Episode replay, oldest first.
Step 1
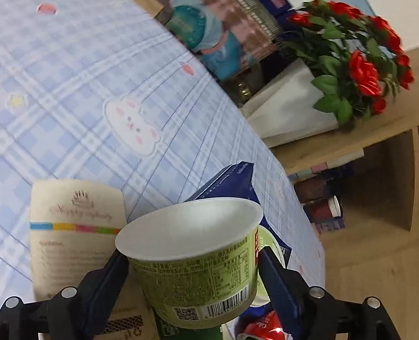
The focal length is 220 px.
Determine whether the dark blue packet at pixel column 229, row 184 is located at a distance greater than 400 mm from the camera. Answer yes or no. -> No.
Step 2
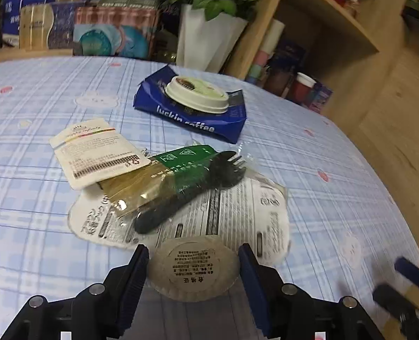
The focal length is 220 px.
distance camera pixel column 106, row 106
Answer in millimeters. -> 262
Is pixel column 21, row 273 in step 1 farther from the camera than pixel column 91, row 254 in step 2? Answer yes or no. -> No.
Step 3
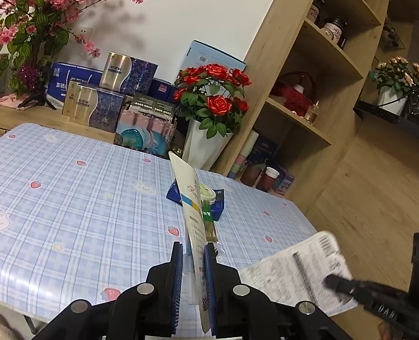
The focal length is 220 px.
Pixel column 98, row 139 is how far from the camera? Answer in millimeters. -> 742
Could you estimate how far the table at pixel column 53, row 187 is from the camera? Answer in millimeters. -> 374
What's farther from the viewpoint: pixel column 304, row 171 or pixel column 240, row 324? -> pixel column 304, row 171
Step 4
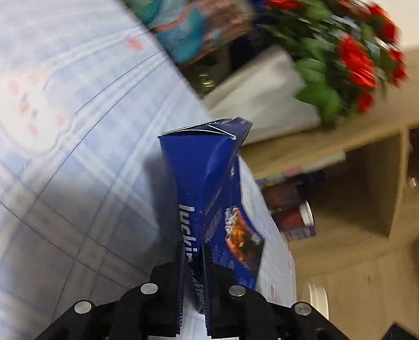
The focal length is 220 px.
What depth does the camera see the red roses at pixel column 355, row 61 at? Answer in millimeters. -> 206
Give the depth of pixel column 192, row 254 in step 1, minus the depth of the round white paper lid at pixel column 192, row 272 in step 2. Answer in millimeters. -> -21
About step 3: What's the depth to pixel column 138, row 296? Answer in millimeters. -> 65
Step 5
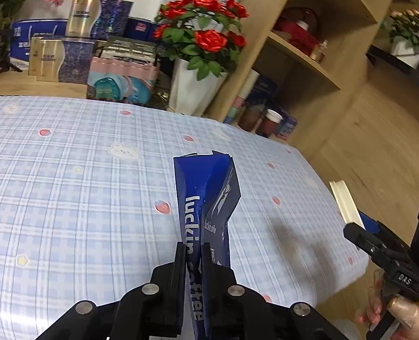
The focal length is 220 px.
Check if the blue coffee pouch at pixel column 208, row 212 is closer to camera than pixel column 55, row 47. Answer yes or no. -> Yes.
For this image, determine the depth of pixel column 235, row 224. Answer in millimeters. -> 399
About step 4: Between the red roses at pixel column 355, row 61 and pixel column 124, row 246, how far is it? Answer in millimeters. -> 322
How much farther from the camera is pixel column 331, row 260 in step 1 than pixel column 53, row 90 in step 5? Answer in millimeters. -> 117
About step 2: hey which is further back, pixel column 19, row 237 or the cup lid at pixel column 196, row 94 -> cup lid at pixel column 196, row 94
